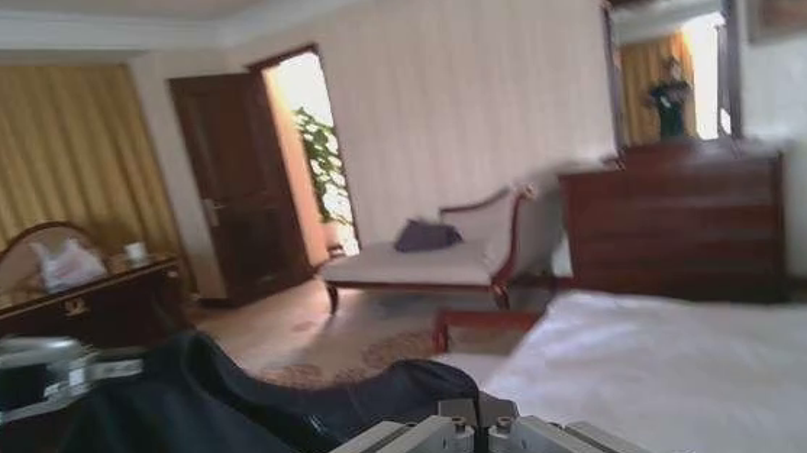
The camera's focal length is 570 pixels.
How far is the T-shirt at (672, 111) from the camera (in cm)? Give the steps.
Real span ≈ 30.0 cm
Edges: (669, 83), (675, 136)
Apparent span = √((675 − 669)² + (136 − 83)²) = 53 px
Distance from the camera = focal length × real span ÷ apparent span = 570 × 30.0 ÷ 53 = 322.6 cm
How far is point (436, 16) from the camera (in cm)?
386.0
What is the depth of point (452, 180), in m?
4.208
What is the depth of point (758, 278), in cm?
285.4
